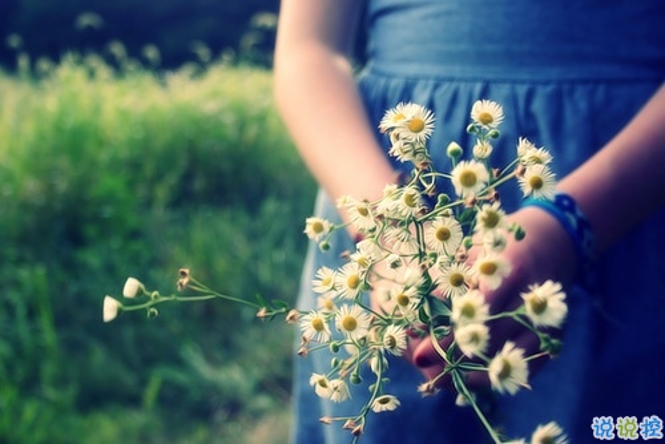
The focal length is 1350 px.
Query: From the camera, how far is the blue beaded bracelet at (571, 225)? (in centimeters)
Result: Approximately 97.1 centimeters.
